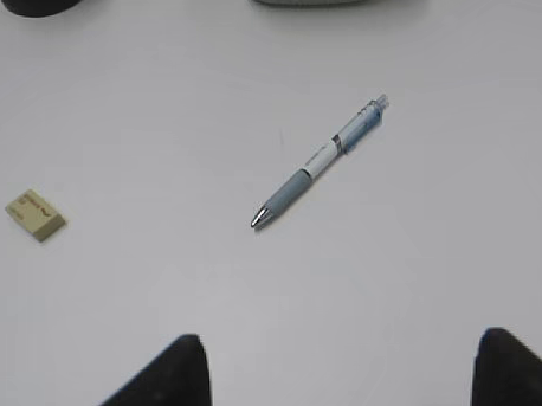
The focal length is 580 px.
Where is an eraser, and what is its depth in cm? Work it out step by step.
Position in the image: (36, 213)
Edge pixels: (18, 198), (54, 234)
Span in the image = √((54 - 18)² + (234 - 198)²) = 51 px
Actual span ≈ 3.4 cm
Depth = focal length · actual span / span in the image = 580 · 3.4 / 51 = 38.7 cm
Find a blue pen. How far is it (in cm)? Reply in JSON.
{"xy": [321, 160], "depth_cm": 39.8}
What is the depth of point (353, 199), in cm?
39.2
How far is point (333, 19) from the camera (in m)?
0.478
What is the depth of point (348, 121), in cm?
42.5
